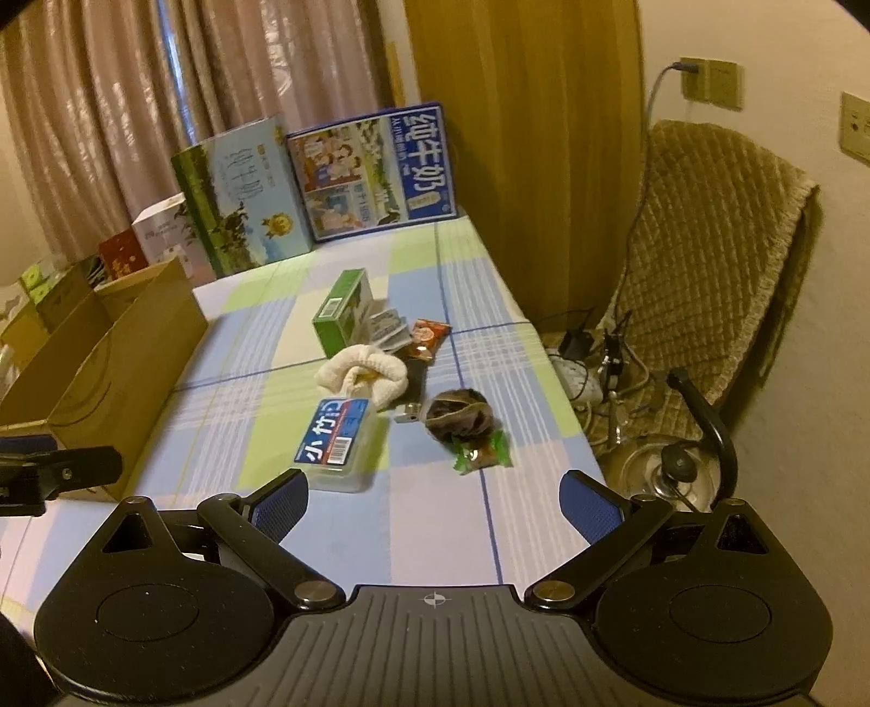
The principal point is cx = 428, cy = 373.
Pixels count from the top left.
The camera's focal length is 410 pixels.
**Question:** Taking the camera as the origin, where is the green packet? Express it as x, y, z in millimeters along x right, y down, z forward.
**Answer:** (33, 63, 319)

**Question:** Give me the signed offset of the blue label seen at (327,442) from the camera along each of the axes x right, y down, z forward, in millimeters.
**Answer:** (-88, 55, 326)

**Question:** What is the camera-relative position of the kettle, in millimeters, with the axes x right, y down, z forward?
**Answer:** (290, 110, 380)

